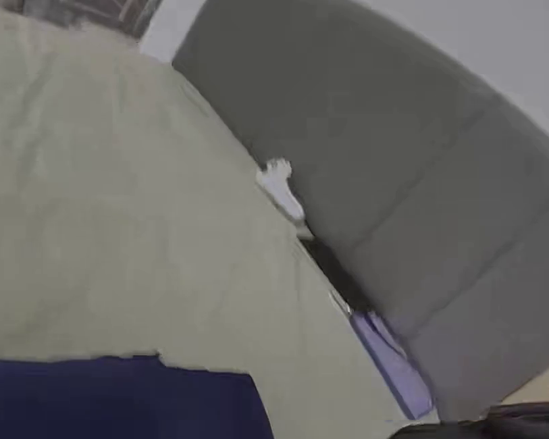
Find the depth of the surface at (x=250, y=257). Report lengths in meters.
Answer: About 0.468 m.
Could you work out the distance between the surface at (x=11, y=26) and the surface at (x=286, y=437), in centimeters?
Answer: About 87.4 cm.
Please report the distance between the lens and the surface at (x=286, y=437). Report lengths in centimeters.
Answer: About 28.6 cm.
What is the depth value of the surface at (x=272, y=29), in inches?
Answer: About 31.5 in.
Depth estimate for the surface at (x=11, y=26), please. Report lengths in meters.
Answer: About 0.616 m.
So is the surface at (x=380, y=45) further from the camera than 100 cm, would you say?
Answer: Nope.
